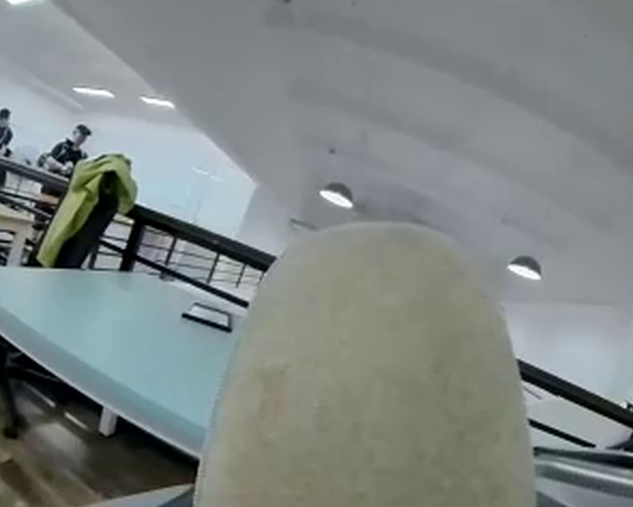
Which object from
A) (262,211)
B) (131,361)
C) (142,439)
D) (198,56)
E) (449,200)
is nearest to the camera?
(131,361)

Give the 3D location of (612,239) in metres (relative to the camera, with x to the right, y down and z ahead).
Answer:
(4.573, -0.422, 3.928)

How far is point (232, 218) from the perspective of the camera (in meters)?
7.49

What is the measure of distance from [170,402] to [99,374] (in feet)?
0.47

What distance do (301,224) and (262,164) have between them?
3476 millimetres

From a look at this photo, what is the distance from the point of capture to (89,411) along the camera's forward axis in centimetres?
147.3

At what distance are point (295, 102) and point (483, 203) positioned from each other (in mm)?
3811

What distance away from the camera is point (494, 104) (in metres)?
3.68

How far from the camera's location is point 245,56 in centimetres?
419.1

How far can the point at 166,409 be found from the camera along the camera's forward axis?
48.1 centimetres

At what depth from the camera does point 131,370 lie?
561 mm

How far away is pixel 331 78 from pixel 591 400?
5055 millimetres

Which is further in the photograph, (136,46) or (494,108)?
(494,108)

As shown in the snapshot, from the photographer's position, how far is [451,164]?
5.11 m

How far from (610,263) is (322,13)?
5.53 metres

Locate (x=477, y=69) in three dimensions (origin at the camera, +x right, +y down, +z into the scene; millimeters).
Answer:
(1797, -2225, 3390)

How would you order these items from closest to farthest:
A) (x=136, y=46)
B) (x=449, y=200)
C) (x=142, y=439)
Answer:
(x=142, y=439) → (x=136, y=46) → (x=449, y=200)

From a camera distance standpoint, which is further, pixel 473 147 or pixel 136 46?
pixel 473 147

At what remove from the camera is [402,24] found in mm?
3336

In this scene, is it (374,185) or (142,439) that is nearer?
(142,439)

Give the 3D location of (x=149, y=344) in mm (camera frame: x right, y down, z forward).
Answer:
(-400, 202, 712)

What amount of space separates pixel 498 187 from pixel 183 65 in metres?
4.80

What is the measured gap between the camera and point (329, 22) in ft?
12.42
